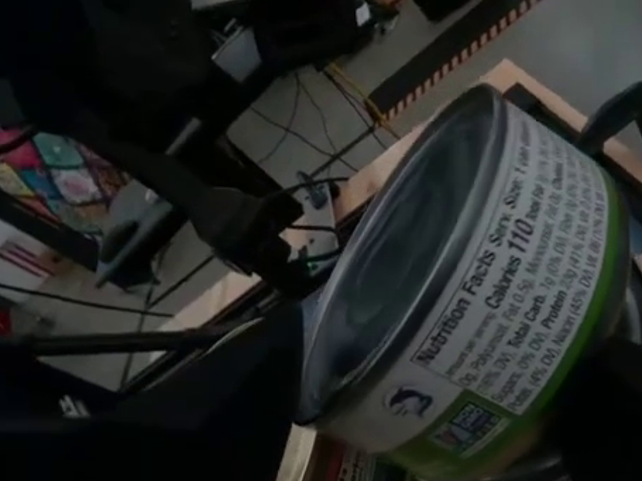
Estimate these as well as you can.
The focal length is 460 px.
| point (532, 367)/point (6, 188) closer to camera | Point (532, 367) |
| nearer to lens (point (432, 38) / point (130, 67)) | Point (130, 67) |
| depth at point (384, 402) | 79 millimeters |
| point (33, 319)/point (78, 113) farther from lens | Point (33, 319) |
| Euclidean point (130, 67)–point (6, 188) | 3275 millimeters |
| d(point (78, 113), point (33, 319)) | 3696 millimeters |
